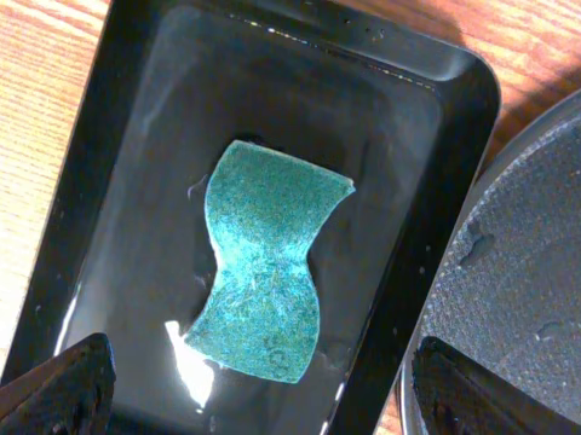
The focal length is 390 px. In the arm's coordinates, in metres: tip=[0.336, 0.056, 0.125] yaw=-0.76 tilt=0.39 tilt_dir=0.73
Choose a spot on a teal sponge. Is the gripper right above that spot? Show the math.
Teal sponge: pixel (264, 276)
Spot straight below the gripper: (255, 268)
Error right in the picture ≈ 0.005 m
Error up in the picture ≈ -0.004 m
Picture right, in the arm's axes = (cos(yaw), sin(yaw)) = (cos(-0.76), sin(-0.76)) = (0.725, -0.689)
Picture up, in the arm's axes = (-sin(yaw), cos(yaw)) = (0.689, 0.725)
Move = error right · picture right + error up · picture up = 0.005 · (0.725, -0.689) + (-0.004) · (0.689, 0.725) = (0.001, -0.006) m
Goal = tip + move = (0.336, 0.056) + (0.001, -0.006) = (0.337, 0.050) m
Length of the move = √(0.001² + (-0.006)²) = 0.006 m
Lined up (within 0.02 m)? 0.006 < 0.02, so yes
